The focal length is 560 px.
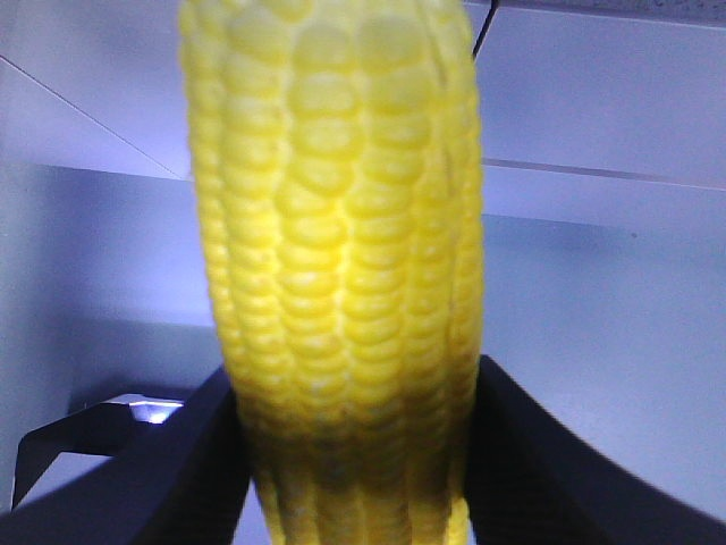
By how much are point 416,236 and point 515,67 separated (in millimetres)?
348

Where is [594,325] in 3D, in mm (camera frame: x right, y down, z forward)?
(416, 128, 1011)

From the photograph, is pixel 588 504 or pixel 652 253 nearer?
pixel 588 504

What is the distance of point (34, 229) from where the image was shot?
1.085 meters

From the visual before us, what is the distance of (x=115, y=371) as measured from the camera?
1.049m

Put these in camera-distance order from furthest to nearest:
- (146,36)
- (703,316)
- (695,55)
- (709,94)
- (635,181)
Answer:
1. (703,316)
2. (635,181)
3. (146,36)
4. (709,94)
5. (695,55)

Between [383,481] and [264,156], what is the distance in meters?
0.056

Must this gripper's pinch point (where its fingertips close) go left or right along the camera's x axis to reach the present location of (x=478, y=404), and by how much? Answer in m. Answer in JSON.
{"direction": "right", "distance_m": 0.020}

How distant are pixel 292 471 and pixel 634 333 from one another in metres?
1.045

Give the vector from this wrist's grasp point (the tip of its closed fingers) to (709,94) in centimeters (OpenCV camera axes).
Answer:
(24.3, -14.2, 27.6)

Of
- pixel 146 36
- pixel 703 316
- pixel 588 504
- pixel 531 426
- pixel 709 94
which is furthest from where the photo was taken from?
pixel 703 316

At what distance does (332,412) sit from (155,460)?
0.025 metres

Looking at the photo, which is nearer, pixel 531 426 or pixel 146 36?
pixel 531 426

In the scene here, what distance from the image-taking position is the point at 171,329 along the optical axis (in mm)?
1060

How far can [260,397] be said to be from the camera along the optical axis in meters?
0.087

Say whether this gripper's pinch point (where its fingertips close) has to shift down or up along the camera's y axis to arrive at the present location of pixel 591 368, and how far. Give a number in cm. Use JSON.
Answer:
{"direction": "down", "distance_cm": 17.5}

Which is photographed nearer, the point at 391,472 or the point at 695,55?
the point at 391,472

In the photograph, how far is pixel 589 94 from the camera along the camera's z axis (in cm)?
41.9

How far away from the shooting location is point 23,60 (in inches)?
20.72

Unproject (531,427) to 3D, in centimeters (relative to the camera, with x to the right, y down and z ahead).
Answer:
(2.6, 2.7, 8.7)

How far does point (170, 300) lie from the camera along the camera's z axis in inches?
42.39

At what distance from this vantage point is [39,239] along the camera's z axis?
1.087m

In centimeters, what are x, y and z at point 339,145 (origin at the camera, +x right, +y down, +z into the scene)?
(-0.3, -1.4, 7.0)

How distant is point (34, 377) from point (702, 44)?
1.158 m

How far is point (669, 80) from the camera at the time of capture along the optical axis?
38.0 centimetres

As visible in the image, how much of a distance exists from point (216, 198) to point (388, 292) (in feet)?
0.089

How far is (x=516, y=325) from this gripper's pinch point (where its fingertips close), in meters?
0.956
